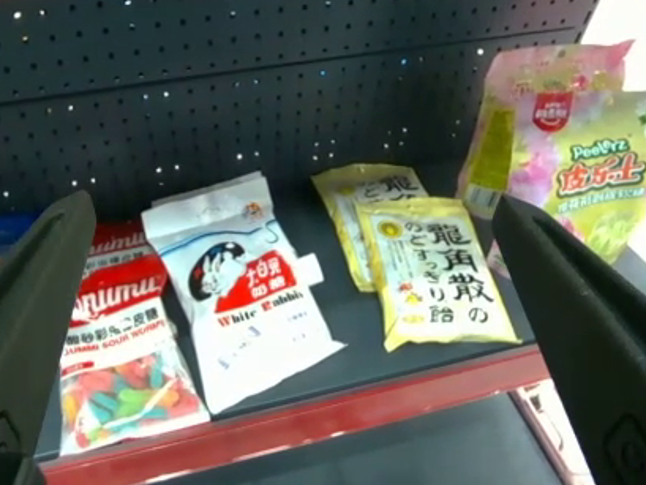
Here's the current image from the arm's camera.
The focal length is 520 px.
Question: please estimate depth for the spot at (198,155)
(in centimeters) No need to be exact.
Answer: I'd estimate 60 centimeters.

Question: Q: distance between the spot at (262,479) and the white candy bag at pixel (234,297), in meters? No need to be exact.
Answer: 0.45 meters

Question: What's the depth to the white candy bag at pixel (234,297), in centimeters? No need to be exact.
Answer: 50 centimeters.

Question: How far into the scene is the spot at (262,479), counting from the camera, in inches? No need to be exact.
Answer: 32 inches.

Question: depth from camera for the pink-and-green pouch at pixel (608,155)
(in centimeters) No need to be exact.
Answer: Somewhere near 52 centimeters.

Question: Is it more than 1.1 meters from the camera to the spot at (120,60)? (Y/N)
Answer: N.

